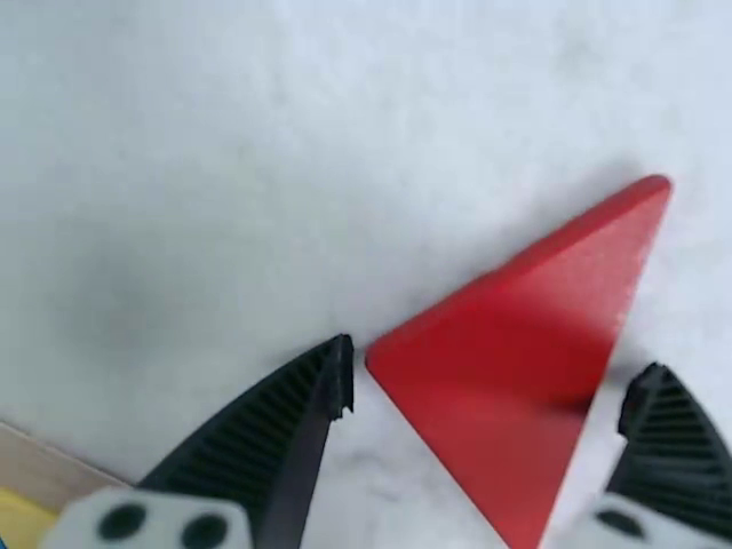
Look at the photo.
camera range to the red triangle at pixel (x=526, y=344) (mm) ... 119
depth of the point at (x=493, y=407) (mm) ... 127
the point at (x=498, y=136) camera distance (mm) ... 103
